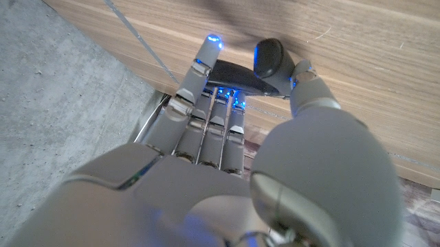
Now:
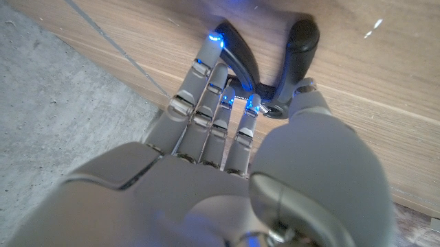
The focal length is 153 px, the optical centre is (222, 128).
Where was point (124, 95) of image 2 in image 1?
[116, 72]
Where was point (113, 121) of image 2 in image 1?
[107, 99]
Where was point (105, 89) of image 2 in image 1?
[96, 63]
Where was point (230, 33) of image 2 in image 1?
out of view
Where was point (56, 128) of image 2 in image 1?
[44, 103]
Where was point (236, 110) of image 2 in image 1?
hidden
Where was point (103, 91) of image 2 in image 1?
[94, 66]
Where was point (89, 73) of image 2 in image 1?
[76, 42]
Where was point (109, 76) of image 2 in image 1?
[99, 49]
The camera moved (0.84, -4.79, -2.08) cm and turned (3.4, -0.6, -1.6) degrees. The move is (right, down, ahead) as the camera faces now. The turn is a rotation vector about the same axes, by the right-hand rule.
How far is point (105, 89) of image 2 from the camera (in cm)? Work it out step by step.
Same point in image 1: (96, 63)
Lens distortion: small, but non-square pixels can throw off triangulation
Depth by eye ~ 51.2 cm
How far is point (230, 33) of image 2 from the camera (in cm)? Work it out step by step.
Same point in image 1: out of view, so can't triangulate
Depth by eye ~ 12.7 cm
